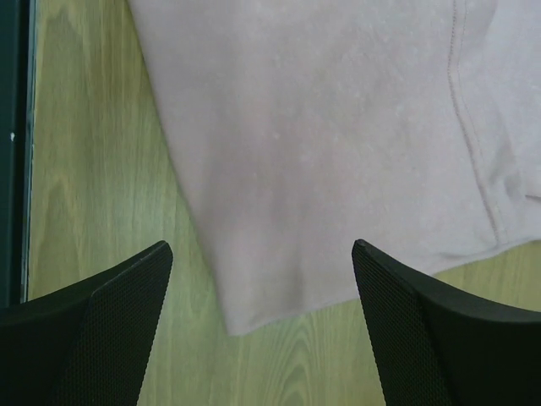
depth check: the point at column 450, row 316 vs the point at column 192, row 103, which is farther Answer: The point at column 192, row 103
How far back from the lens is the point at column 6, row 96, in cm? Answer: 20.5 cm
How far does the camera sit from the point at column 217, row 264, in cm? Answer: 23.0 cm
